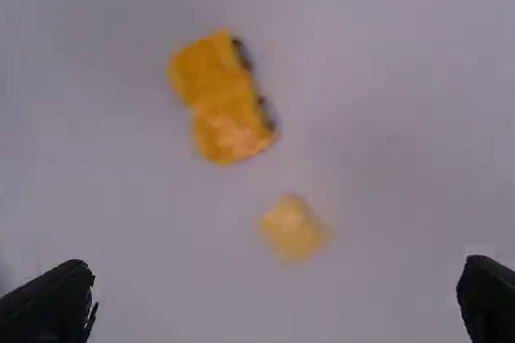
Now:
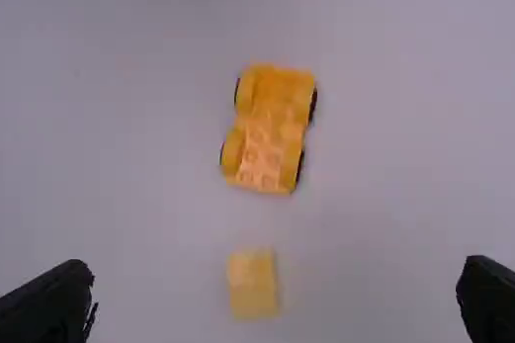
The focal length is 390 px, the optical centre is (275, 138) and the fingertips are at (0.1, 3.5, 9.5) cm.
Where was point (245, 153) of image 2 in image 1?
[215, 133]
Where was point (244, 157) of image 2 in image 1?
[217, 137]
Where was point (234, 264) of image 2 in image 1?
[267, 222]
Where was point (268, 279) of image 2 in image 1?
[305, 219]
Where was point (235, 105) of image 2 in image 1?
[182, 99]
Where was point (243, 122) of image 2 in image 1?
[196, 108]
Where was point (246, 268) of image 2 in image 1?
[281, 220]
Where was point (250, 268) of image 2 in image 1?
[285, 218]
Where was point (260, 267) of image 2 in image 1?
[293, 213]
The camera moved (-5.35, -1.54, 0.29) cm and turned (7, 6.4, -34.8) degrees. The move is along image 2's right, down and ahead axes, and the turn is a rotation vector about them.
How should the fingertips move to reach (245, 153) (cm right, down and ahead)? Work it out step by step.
Same point in image 1: (215, 133)
Lens distortion: small
With the camera's turn undone = (215, 133) rotated by (-7, -6.4, 34.8) degrees = (172, 131)
Disparity in x = 172 − 245 = -73 px
Pixels from centre = 172 − 275 = -103 px
Depth = (focal length × move right − pixels from centre × move ahead) / disparity = (390 × (-5.35) − (-103) × 0.29) / (-73) = (-2086.5 − (-29.87)) / (-73) = -2056.63 / (-73) = 28.2 cm
Right of the camera = (x − centre x) × depth / focal length = (245 − 275) × 28.2 / 390 = -2.2 cm
Down from the camera = (y − centre y) × depth / focal length = (153 − 138) × 28.2 / 390 = 1.1 cm
Offset = (right, down, depth) − fingertips = (-2.2, 1.1, 28.2) − (0.1, 3.5, 9.5) = (-2.3, -2.4, 18.7) cm
Would closing now pinch that exact spot? no
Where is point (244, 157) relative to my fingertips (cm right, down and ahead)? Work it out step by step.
Same point in image 1: (217, 137)
Lens distortion: small
With the camera's turn undone = (217, 137) rotated by (-7, -6.4, 34.8) degrees = (171, 136)
Disparity in x = 171 − 244 = -73 px
Pixels from centre = 171 − 275 = -104 px
Depth = (focal length × move right − pixels from centre × move ahead) / disparity = (390 × (-5.35) − (-104) × 0.29) / (-73) = (-2086.5 − (-30.16)) / (-73) = -2056.34 / (-73) = 28.2 cm
Right of the camera = (x − centre x) × depth / focal length = (244 − 275) × 28.2 / 390 = -2.2 cm
Down from the camera = (y − centre y) × depth / focal length = (157 − 138) × 28.2 / 390 = 1.4 cm
Offset = (right, down, depth) − fingertips = (-2.2, 1.4, 28.2) − (0.1, 3.5, 9.5) = (-2.3, -2.1, 18.7) cm
Would closing now pinch that exact spot? no
